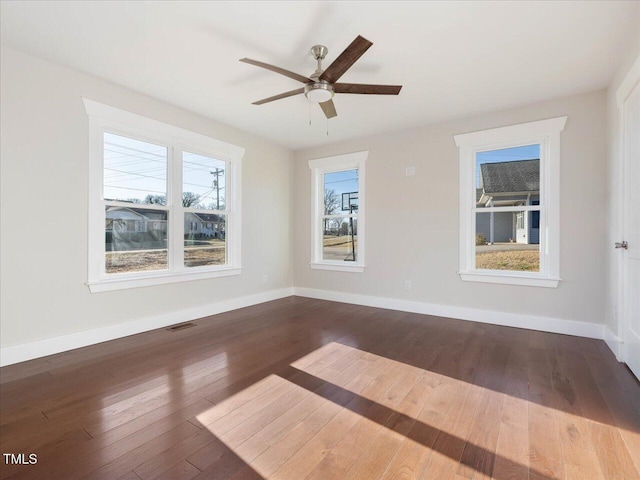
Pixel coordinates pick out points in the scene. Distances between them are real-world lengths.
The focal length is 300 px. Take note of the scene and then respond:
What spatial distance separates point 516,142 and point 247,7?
11.0 ft

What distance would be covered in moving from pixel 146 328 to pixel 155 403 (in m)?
1.72

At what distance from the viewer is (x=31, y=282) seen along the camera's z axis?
8.71ft

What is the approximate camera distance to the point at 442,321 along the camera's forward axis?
12.8 feet

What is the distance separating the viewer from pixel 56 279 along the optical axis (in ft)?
9.18

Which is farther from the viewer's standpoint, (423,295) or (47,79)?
(423,295)

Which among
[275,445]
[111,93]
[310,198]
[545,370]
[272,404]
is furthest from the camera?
[310,198]

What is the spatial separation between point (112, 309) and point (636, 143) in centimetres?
502

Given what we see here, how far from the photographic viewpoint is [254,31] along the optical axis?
2340mm

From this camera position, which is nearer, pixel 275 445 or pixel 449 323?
pixel 275 445

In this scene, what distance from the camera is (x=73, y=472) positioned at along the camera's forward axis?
1.41m

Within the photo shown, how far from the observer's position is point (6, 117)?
254 cm

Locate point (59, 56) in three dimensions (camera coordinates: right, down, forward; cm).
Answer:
(-232, -163, 267)

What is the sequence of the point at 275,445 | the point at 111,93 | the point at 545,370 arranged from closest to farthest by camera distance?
the point at 275,445
the point at 545,370
the point at 111,93

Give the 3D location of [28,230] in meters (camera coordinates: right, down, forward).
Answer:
(-2.56, -0.08, 2.64)

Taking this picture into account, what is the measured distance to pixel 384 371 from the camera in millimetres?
2471

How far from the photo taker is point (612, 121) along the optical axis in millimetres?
2963

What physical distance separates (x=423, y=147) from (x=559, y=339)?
9.27 feet

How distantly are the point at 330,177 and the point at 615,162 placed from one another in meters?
3.62

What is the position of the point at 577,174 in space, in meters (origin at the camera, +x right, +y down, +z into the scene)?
(2.85, -0.73, 3.32)

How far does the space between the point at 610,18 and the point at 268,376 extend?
369 centimetres

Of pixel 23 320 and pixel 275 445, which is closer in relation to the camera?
pixel 275 445

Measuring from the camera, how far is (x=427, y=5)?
2.08 metres
